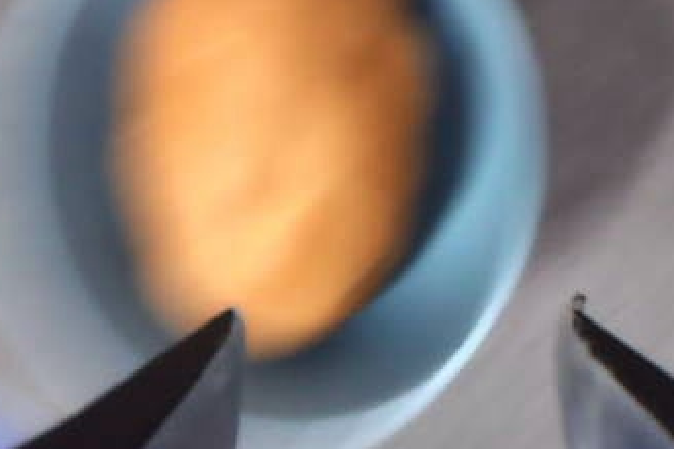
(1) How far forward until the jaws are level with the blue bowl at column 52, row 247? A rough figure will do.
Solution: 3 inches.
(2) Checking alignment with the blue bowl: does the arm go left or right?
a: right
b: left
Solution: b
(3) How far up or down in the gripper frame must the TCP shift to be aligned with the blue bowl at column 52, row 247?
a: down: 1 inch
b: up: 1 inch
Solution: a
